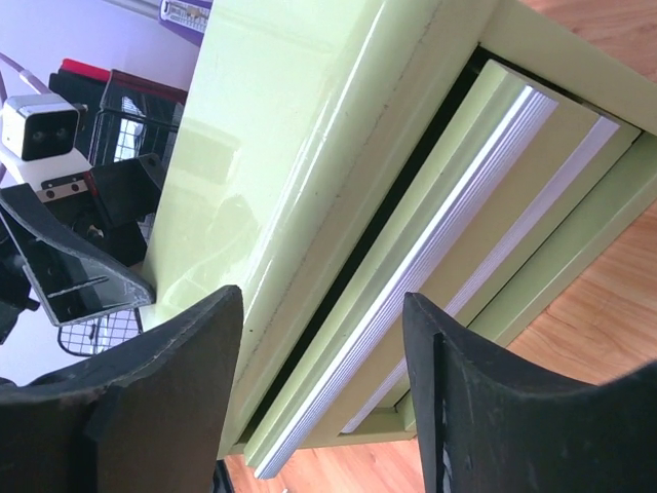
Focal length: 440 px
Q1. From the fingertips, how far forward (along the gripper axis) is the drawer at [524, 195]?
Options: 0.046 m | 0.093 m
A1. 0.046 m

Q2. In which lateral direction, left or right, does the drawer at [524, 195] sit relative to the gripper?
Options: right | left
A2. right

